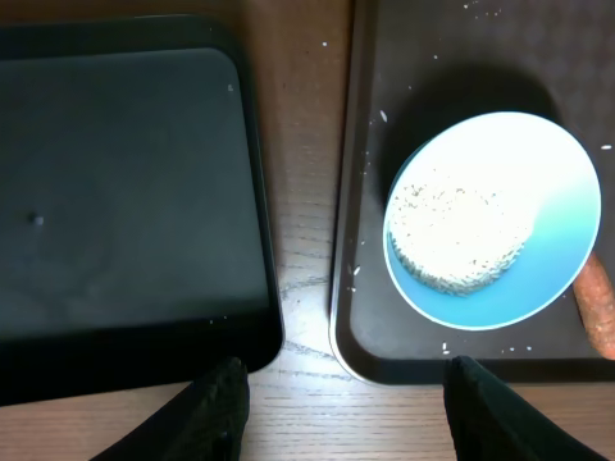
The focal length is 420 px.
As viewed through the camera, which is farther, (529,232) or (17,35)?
(529,232)

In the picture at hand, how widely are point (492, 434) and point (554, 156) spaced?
197mm

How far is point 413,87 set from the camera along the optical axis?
0.23 m

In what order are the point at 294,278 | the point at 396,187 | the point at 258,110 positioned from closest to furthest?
1. the point at 396,187
2. the point at 258,110
3. the point at 294,278

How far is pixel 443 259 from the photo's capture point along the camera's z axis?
0.830 feet

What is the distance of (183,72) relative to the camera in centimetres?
22.6

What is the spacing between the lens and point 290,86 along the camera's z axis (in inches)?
9.12

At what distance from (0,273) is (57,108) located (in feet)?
0.34

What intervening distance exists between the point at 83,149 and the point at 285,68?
118mm

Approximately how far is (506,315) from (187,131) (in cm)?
21.3

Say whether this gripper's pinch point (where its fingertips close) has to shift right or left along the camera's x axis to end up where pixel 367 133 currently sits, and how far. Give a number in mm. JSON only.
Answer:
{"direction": "right", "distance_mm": 27}

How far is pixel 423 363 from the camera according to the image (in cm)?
29.2

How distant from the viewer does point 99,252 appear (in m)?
0.26

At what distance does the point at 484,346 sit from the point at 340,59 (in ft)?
0.72

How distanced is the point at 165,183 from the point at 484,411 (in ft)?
0.71

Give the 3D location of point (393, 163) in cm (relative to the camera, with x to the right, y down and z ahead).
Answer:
(5.2, -4.0, 24.5)

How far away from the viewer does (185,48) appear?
22.2cm

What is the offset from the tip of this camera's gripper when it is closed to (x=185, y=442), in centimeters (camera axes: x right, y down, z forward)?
(-2.5, -0.2, -3.2)

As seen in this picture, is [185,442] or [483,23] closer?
[185,442]

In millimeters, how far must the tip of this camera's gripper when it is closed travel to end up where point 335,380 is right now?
213

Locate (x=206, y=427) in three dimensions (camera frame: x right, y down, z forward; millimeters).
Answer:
(-17, 33, 72)

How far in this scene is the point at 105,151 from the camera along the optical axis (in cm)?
23.7

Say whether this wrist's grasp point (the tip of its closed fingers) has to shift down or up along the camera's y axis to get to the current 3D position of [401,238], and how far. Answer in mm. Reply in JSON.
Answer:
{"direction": "up", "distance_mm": 29}

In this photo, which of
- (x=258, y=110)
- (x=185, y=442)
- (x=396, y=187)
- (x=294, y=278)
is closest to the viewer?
(x=185, y=442)

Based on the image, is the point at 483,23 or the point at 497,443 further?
the point at 483,23

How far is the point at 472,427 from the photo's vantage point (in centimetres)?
7.6

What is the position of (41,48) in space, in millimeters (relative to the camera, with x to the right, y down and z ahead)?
(-133, -92, 219)
